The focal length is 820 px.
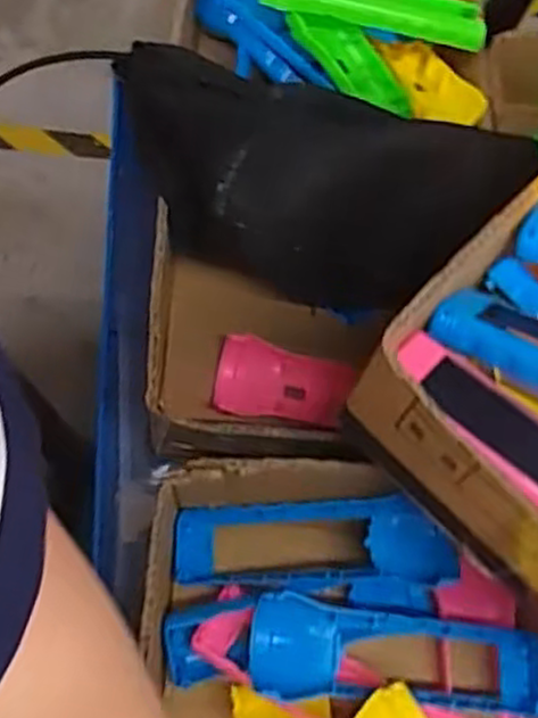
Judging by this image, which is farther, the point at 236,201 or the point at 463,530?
the point at 236,201

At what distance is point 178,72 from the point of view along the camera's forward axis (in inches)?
19.72

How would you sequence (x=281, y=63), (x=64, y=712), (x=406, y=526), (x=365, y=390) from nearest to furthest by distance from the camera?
(x=64, y=712) → (x=365, y=390) → (x=406, y=526) → (x=281, y=63)

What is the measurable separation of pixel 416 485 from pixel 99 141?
1.050 m

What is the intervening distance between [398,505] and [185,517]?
0.412ft

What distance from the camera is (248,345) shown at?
0.526 meters

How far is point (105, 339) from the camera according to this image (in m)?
0.568

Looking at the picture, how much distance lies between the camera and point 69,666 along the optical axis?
0.648 feet

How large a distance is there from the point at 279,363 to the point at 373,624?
0.164 m

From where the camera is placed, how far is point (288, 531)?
508mm

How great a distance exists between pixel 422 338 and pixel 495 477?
0.081 meters

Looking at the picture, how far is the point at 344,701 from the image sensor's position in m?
0.434

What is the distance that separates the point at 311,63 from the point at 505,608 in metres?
0.371

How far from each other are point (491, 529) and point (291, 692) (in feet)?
0.486

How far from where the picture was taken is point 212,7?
23.45 inches

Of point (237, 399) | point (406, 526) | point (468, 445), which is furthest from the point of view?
point (237, 399)

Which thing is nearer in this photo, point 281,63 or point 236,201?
point 236,201

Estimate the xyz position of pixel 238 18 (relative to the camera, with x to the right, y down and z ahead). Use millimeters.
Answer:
(-22, -247, 581)

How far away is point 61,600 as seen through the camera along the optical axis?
202mm

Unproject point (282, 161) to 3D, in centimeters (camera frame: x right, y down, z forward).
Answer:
(0.8, -11.5, 47.0)

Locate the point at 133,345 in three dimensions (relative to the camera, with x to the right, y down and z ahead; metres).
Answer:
(-0.093, -0.010, 0.561)

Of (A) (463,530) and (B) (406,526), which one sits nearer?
(A) (463,530)

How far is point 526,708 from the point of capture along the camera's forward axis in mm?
459
